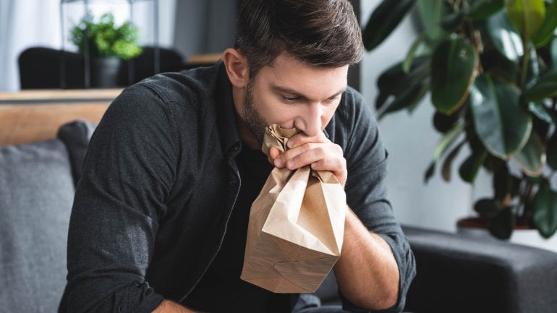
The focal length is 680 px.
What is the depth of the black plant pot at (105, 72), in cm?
200.4
